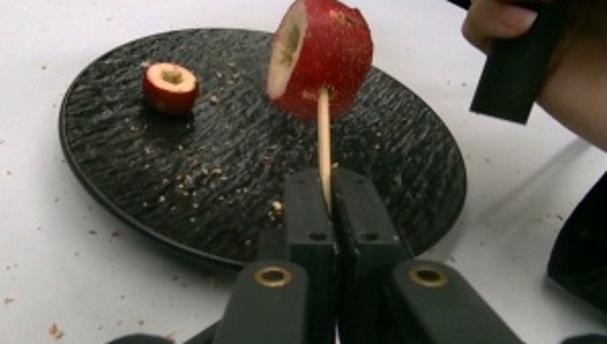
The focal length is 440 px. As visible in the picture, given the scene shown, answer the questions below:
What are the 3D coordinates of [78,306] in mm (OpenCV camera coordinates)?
(-81, 49, 154)

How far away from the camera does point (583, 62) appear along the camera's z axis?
0.605 ft

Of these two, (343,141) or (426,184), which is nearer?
(426,184)

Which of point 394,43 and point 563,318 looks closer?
point 563,318

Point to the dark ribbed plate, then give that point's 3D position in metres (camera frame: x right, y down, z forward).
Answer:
(398,155), at (0.052, -0.009, 0.250)

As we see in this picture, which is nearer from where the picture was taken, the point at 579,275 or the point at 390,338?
the point at 390,338

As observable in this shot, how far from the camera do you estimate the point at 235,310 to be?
62 mm

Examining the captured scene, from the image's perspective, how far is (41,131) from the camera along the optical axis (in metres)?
0.218

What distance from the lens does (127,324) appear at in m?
0.153

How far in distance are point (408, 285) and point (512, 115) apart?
14.0 cm

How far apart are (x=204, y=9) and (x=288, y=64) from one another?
303mm

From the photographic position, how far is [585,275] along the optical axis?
19.7cm

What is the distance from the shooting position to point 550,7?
0.567ft

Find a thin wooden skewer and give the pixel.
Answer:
[320, 129]

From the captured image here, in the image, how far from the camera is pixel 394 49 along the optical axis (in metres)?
0.404

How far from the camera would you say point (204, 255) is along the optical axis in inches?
6.12

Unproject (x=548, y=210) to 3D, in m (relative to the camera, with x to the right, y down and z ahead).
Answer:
(0.143, 0.023, 0.265)

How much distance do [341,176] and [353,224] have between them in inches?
0.89

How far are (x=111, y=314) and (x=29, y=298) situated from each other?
0.030 metres
